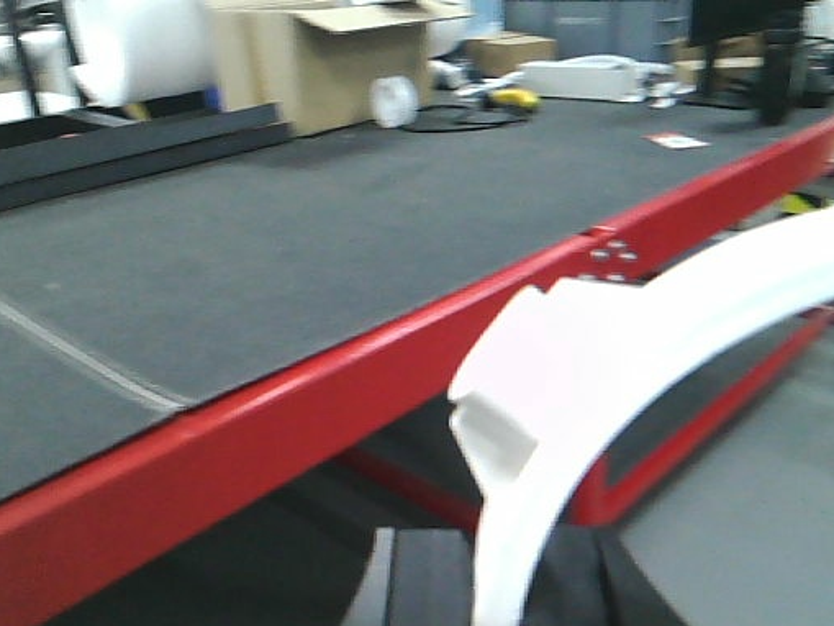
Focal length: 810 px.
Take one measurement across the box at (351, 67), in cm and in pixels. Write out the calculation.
Actual size ~ 46.5 cm
Edges: (217, 67), (426, 67)
Apparent size = 426 - 217 = 209 px
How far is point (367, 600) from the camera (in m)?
0.10
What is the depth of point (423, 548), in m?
0.11
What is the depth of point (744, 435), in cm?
204.0
